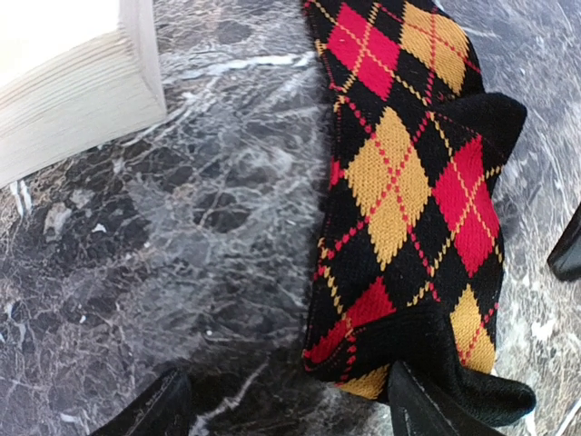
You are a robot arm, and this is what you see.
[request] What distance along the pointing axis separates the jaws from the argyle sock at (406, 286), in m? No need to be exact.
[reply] The argyle sock at (406, 286) is 0.02 m ahead.
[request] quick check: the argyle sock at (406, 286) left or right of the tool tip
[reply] Should be right.
